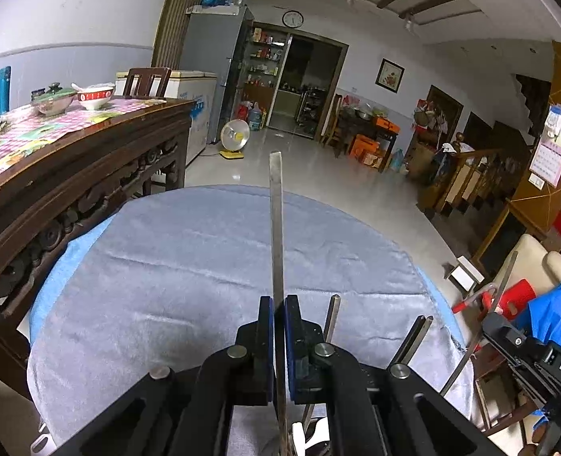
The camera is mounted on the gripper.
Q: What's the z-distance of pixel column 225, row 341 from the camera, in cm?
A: 32.4cm
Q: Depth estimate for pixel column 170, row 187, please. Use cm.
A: 91.8cm
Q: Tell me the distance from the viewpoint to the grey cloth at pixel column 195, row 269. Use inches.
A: 16.6in
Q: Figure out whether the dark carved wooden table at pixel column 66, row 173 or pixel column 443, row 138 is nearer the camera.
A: the dark carved wooden table at pixel column 66, row 173
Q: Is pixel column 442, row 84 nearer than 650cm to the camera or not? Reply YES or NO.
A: YES
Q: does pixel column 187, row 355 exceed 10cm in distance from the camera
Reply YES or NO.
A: YES
